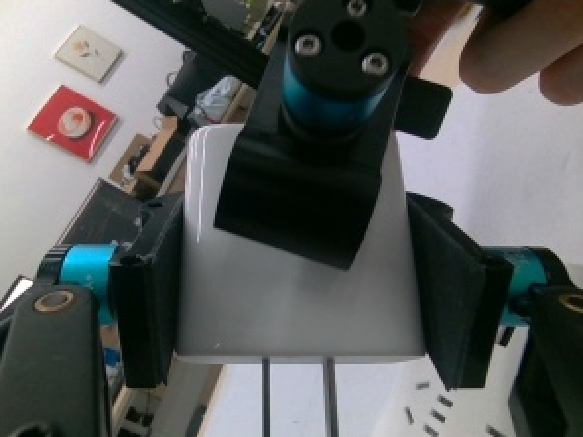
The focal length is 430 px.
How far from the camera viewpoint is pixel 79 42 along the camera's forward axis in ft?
10.007

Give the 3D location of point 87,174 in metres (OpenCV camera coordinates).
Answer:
(-1.428, -0.310, 2.879)

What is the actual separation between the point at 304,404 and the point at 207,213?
261 mm

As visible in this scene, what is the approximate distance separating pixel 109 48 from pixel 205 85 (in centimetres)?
108.7

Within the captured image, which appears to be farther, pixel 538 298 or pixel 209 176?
pixel 209 176

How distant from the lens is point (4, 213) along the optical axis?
2.607 meters

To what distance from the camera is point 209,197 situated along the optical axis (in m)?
0.092

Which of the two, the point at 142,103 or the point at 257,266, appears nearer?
the point at 257,266

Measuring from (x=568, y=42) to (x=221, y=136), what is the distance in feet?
0.333

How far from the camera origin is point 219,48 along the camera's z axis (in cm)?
130.2

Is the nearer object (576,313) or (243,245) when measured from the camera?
(576,313)

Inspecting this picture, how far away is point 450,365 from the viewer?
7.9 centimetres

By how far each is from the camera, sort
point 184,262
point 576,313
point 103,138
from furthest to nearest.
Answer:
point 103,138, point 184,262, point 576,313

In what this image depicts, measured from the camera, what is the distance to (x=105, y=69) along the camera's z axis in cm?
308.8

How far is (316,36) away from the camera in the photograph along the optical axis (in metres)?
0.082

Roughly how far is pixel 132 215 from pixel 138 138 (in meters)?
1.501

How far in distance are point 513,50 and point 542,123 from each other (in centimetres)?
14.2

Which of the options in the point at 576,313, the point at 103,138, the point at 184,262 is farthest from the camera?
the point at 103,138

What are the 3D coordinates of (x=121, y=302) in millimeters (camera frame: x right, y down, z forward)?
(-29, 14, 70)

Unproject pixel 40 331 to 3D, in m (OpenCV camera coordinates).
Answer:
(-0.036, 0.016, 0.058)

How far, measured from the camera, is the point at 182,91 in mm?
2708

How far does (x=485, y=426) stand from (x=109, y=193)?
6.002 feet

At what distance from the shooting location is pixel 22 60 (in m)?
2.857
